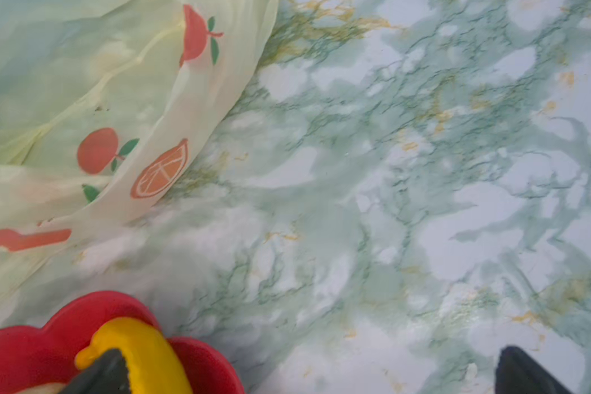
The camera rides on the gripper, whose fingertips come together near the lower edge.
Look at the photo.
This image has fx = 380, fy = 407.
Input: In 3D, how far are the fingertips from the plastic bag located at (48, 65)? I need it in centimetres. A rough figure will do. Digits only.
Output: 43
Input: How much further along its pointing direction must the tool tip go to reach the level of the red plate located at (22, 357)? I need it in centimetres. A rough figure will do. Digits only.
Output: 11
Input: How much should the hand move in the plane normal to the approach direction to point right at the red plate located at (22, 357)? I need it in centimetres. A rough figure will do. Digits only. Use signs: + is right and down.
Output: -19, 14
